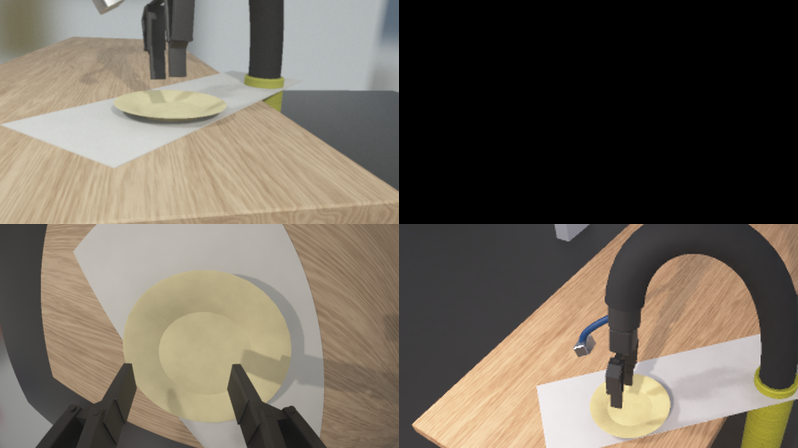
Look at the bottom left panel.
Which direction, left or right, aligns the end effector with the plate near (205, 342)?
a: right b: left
a: right
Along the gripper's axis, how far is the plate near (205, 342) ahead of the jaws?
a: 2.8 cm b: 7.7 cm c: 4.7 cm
c: 4.7 cm
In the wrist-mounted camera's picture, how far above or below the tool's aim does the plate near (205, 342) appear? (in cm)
0.5 cm up
